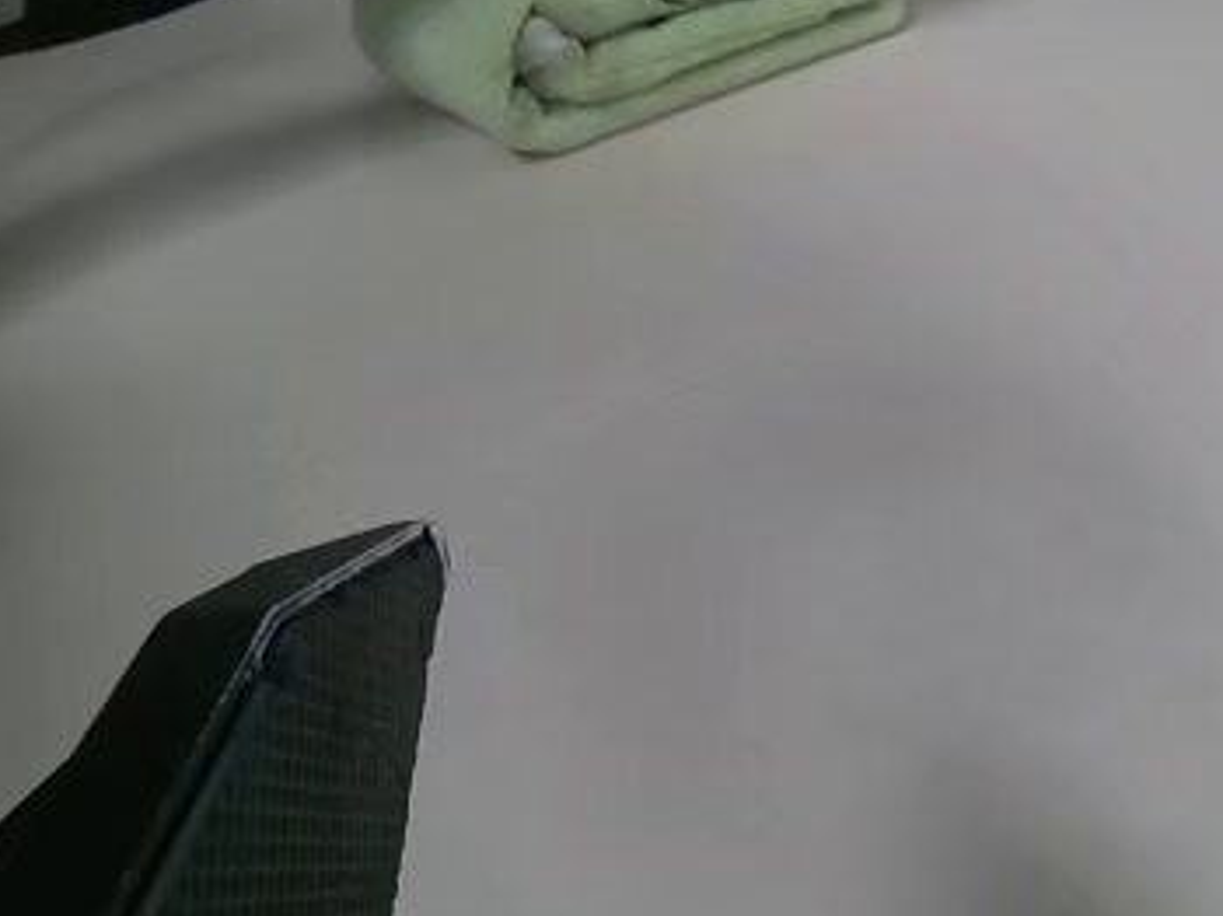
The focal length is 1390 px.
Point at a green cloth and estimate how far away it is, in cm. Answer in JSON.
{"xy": [557, 50], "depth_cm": 40.5}
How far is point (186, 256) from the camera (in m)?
0.401
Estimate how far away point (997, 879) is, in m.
0.181
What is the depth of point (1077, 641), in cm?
21.3
